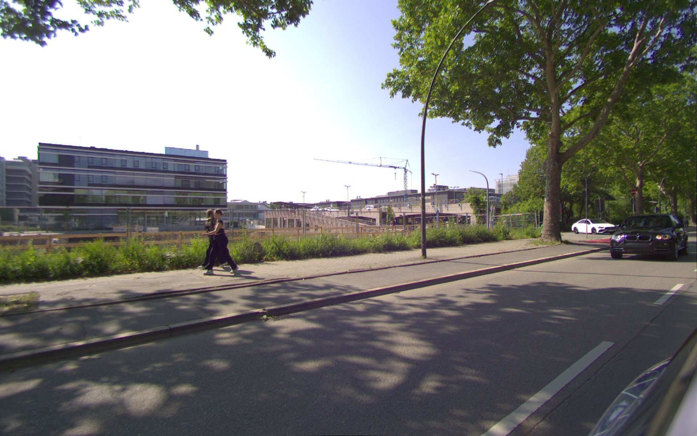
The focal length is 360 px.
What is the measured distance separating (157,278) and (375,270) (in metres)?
5.69

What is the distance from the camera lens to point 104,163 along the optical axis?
7767cm

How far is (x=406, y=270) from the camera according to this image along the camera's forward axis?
10372mm

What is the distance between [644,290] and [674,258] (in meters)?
8.05

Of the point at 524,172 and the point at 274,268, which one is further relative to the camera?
the point at 524,172

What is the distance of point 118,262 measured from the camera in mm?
10223

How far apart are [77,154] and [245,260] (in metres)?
82.4

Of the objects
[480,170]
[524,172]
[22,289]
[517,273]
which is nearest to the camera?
[22,289]

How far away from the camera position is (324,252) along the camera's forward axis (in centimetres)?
1402

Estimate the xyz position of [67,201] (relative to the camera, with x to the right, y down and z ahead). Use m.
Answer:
(-56.55, -2.45, 73.69)

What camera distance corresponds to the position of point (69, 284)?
8.10 m

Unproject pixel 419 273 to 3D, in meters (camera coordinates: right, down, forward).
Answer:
(2.10, 1.58, 9.95)

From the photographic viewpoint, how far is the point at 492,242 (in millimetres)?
20664

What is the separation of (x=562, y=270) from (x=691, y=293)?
3.71m

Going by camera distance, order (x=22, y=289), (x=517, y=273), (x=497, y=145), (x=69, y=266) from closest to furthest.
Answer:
(x=22, y=289) < (x=69, y=266) < (x=517, y=273) < (x=497, y=145)

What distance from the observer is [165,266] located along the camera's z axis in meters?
10.5

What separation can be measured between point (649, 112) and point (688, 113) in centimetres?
402

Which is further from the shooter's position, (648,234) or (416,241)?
(416,241)

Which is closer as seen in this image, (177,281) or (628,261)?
(177,281)

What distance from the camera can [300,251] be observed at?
13.7 meters

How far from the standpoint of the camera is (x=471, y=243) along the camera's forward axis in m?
20.1

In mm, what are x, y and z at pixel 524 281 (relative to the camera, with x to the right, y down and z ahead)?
(4510, 1626, 9025)

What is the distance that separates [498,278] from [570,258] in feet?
22.4
